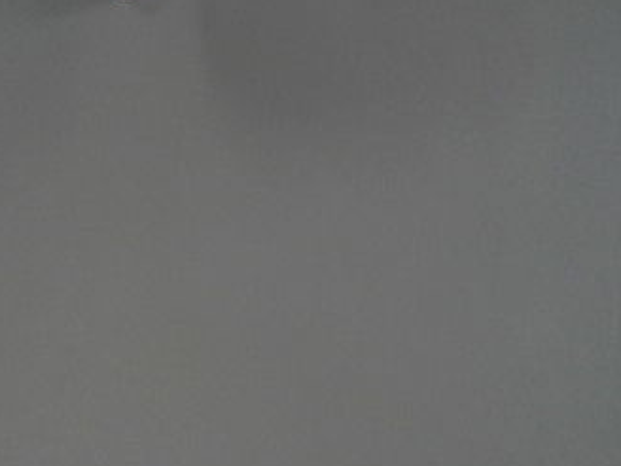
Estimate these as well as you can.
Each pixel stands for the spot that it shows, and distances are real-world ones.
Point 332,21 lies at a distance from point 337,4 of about 1 cm.
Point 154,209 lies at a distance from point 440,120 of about 15 cm.
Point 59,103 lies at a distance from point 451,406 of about 24 cm.
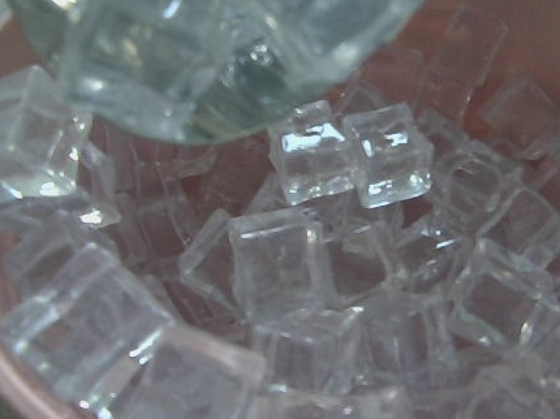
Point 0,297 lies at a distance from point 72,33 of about 5 cm.
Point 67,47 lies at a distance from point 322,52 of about 5 cm.
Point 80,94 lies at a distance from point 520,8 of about 16 cm.
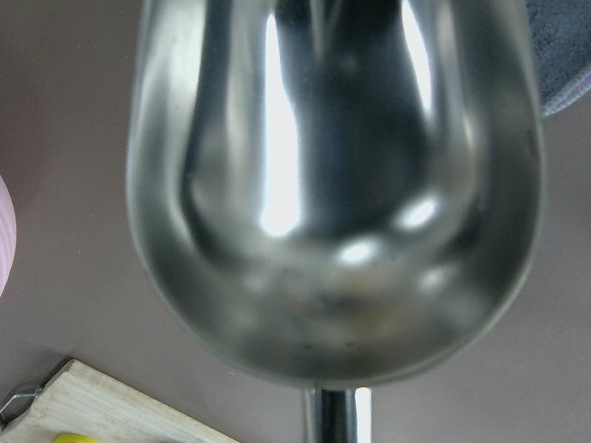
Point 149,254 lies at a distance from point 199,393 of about 36 cm.
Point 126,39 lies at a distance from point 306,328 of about 23 cm.
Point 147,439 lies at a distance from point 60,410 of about 10 cm.
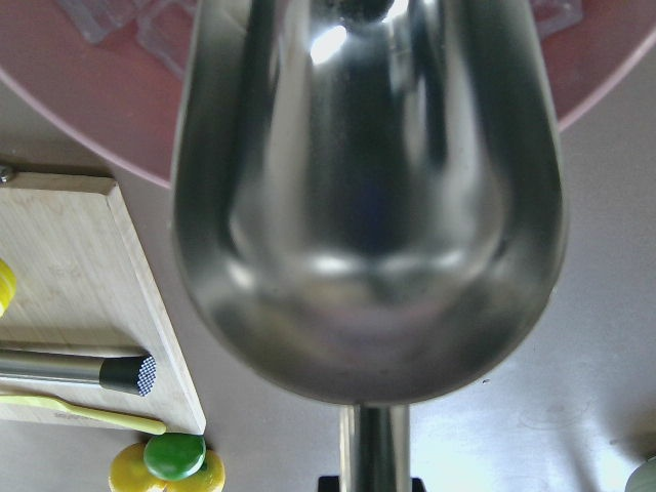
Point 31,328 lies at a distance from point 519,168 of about 40 cm.
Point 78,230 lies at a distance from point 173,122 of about 17 cm.
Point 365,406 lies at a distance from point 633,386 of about 41 cm.
